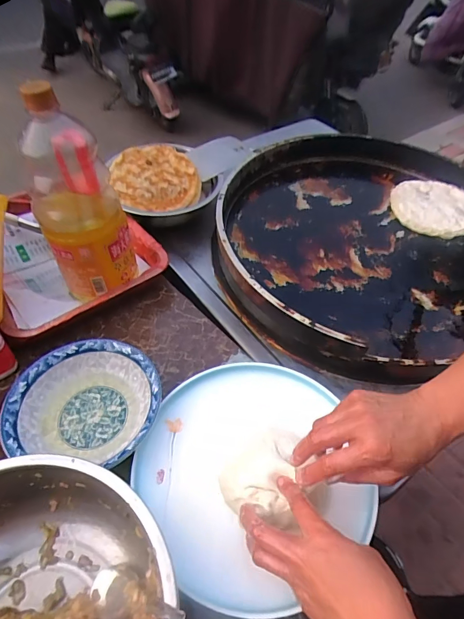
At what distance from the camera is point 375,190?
824 millimetres

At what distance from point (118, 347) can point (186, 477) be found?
0.590 feet

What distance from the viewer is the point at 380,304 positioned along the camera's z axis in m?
0.63

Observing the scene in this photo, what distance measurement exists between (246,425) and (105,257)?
0.30 m

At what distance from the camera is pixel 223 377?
50.1 cm

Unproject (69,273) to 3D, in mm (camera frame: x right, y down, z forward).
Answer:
(-235, -52, 569)

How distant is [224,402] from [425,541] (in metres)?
0.89

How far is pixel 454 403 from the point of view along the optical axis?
35.6 cm

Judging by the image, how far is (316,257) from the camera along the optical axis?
68.8 cm

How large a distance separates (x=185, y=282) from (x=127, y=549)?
1.342 feet

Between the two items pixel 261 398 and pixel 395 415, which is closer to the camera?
pixel 395 415

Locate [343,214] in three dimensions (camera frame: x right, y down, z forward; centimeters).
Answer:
(21.8, -18.7, 77.3)

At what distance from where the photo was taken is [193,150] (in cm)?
81.2

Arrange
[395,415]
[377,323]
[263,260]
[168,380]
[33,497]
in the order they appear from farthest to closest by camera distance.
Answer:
[263,260], [377,323], [168,380], [33,497], [395,415]

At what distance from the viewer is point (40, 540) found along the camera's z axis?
40.4 centimetres

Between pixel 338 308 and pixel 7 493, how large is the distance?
0.48 meters

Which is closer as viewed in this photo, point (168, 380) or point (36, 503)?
point (36, 503)

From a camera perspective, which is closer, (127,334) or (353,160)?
(127,334)

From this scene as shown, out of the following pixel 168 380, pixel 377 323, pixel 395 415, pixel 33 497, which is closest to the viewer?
pixel 395 415

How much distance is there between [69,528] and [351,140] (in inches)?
33.53

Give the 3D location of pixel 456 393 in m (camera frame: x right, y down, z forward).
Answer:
(0.204, 0.077, 0.358)

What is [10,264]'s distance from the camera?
0.67 metres

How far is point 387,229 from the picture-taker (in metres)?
0.74
